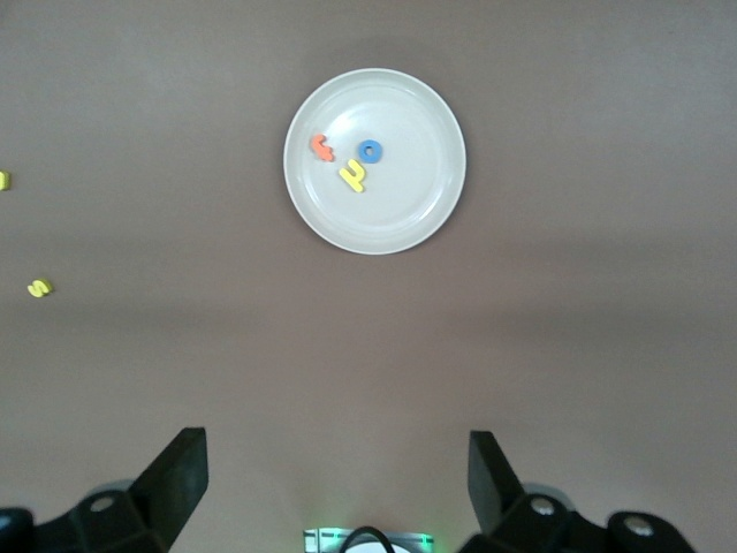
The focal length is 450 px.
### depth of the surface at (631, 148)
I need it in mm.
487 millimetres.

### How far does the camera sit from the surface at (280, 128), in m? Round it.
0.50 metres.

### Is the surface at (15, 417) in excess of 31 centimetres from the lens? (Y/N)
Y.

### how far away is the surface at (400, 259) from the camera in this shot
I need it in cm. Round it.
54 centimetres.

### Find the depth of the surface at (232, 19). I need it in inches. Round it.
19 inches.

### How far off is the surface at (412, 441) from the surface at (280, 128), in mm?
440 millimetres.

